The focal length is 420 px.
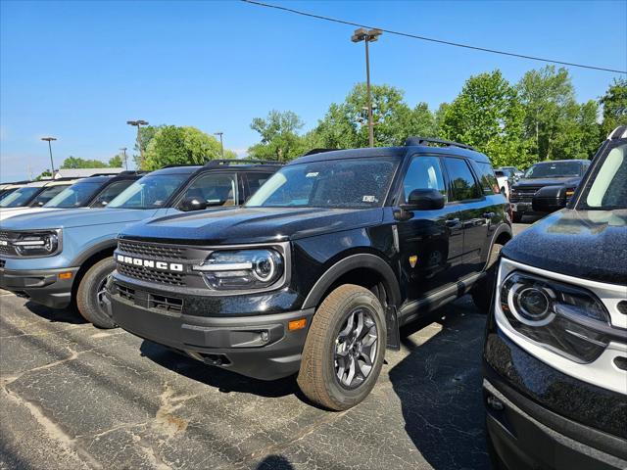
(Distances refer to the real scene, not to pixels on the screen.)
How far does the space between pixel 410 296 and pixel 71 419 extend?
2.75m

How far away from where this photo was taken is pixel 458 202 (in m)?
4.37

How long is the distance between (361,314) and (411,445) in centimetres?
89

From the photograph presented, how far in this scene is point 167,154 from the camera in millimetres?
61438

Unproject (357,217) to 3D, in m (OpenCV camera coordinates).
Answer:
(0.32, -0.13, 3.09)

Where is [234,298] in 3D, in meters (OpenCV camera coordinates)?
(-0.47, 0.37, 2.48)

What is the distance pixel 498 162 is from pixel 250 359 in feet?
134

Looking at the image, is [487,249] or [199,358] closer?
[199,358]

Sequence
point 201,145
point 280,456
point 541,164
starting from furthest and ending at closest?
point 201,145, point 541,164, point 280,456

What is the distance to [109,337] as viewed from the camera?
4781 mm

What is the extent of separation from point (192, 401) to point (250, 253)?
1.44m

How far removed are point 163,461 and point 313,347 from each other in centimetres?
111

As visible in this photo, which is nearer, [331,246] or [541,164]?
[331,246]

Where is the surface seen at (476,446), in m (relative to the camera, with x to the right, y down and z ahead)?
(0.97, 1.26, 2.48)

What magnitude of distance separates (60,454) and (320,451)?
5.29 ft

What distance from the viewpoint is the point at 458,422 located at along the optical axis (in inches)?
109

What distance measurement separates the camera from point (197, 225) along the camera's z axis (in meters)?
2.91

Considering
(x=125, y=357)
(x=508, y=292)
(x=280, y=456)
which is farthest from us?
(x=125, y=357)

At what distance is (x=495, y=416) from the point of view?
66.3 inches

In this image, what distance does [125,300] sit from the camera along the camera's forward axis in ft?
10.1

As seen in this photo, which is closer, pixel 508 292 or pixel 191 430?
pixel 508 292

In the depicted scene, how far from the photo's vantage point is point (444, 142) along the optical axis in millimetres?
4668

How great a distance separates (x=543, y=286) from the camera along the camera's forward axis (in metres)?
1.58
